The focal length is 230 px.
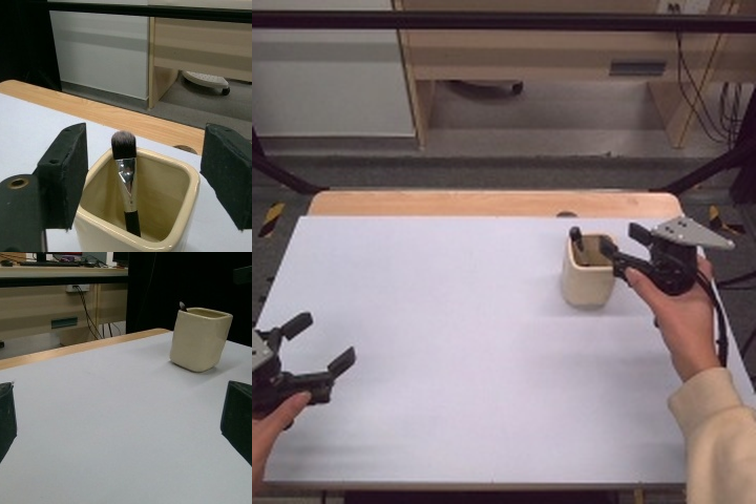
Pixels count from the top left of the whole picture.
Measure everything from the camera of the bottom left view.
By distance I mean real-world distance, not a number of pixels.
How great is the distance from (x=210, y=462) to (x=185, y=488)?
0.051 metres

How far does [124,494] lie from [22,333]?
4.742 feet

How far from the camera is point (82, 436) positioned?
0.894ft

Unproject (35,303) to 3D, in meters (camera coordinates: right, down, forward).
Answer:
(-0.582, -0.483, 1.395)

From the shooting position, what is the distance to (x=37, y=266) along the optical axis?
138.9 cm

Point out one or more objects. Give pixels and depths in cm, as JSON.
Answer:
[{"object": "distant cup", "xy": [200, 339], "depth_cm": 43.3}]

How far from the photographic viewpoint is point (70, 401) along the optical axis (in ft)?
1.095

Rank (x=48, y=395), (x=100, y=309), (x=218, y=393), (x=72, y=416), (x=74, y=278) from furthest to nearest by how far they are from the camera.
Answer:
1. (x=100, y=309)
2. (x=74, y=278)
3. (x=218, y=393)
4. (x=48, y=395)
5. (x=72, y=416)

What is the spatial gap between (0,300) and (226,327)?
1269 millimetres

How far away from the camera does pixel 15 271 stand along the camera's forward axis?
120.7 cm

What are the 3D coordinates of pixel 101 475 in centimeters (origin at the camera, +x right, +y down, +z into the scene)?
(-2.5, 9.7, 22.7)

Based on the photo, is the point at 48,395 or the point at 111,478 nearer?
the point at 111,478

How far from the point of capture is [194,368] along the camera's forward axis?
0.463 metres

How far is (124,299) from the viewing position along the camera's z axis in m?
1.843

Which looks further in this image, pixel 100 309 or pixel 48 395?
pixel 100 309

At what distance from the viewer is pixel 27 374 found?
0.393 m

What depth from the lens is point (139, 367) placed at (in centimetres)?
46.7
